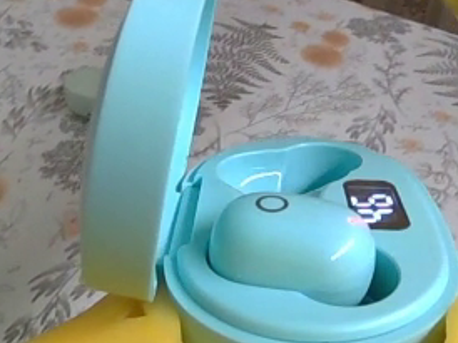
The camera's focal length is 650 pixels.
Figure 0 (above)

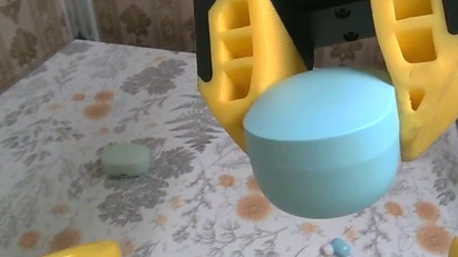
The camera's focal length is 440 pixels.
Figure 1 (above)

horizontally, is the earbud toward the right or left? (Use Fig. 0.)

right

